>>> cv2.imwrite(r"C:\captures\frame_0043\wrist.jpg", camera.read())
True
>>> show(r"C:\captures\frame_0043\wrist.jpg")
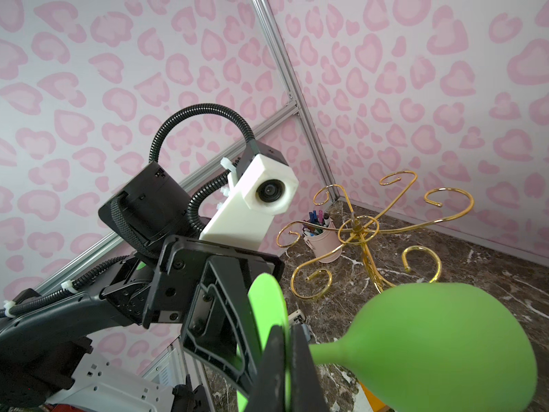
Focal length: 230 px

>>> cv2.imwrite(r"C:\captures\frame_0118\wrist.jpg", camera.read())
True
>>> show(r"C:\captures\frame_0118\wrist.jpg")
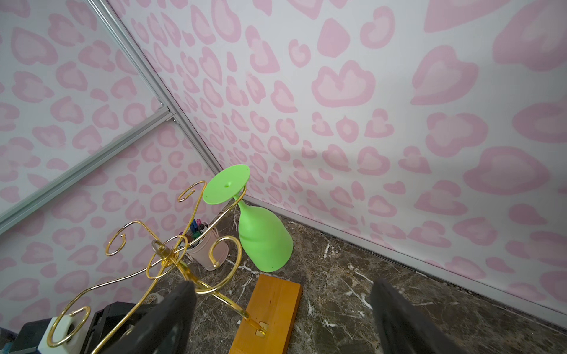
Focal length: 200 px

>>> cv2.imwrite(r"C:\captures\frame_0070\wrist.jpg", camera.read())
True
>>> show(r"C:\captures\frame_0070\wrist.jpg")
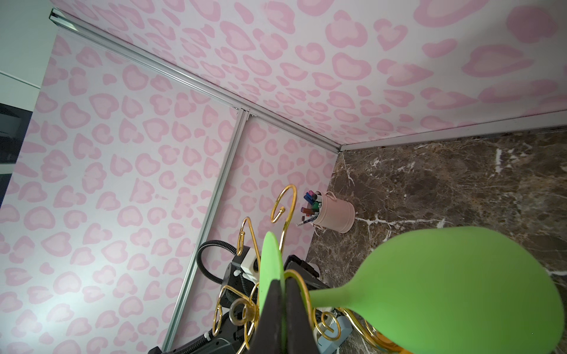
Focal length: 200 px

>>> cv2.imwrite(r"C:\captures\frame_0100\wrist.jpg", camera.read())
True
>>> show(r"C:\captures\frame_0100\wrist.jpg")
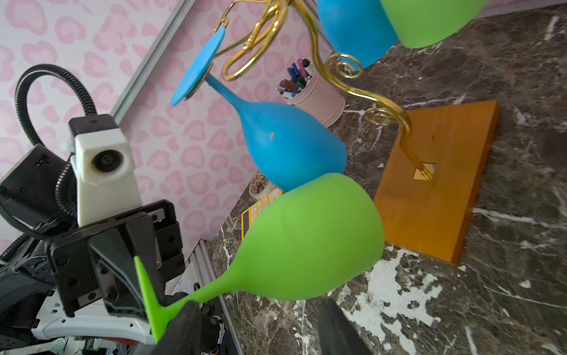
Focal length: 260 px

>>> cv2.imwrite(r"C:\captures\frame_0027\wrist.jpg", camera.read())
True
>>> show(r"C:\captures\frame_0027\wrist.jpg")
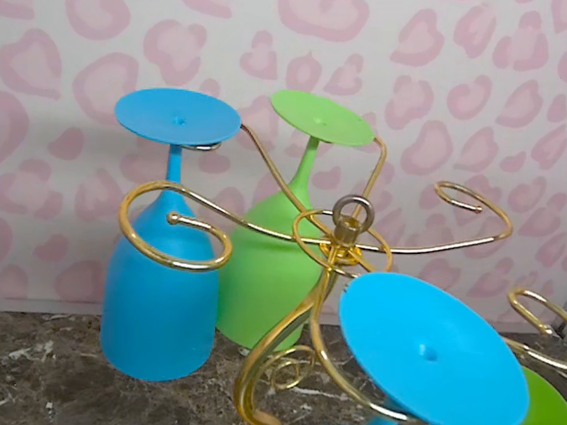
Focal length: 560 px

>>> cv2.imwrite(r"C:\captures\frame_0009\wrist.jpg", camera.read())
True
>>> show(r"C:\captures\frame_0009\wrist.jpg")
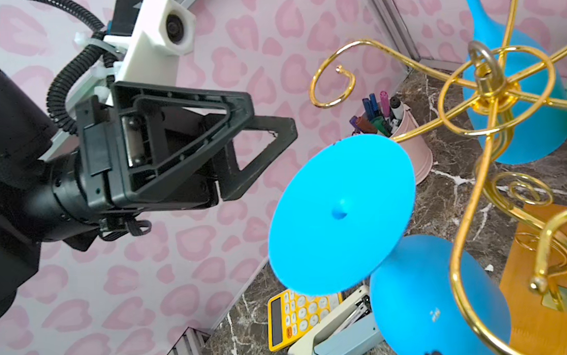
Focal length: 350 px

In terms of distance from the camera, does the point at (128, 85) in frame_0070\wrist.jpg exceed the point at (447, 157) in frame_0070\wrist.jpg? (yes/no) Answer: yes
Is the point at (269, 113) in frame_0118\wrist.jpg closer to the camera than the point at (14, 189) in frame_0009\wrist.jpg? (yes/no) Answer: no
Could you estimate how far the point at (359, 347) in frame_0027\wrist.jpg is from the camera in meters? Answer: around 0.203 metres
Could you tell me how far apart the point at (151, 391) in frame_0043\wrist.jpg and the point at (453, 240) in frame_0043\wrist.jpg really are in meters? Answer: around 0.758 metres
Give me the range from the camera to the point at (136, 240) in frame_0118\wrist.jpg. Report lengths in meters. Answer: around 0.679 metres
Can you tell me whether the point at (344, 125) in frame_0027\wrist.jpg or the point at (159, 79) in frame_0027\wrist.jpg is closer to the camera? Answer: the point at (344, 125) in frame_0027\wrist.jpg
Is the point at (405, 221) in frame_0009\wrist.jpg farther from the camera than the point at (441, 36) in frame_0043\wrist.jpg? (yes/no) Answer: no
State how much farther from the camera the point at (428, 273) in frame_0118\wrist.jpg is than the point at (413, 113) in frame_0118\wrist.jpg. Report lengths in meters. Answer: around 0.147 metres
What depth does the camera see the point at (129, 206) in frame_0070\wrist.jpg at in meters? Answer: around 0.650 metres
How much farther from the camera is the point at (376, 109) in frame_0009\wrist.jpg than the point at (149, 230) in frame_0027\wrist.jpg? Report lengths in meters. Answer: 0.180 metres
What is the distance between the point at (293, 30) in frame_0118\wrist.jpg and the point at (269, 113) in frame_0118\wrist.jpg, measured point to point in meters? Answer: around 0.167 metres
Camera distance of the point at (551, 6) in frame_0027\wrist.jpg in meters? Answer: around 0.647 metres
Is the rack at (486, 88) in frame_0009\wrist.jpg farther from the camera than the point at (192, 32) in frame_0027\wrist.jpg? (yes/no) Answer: no
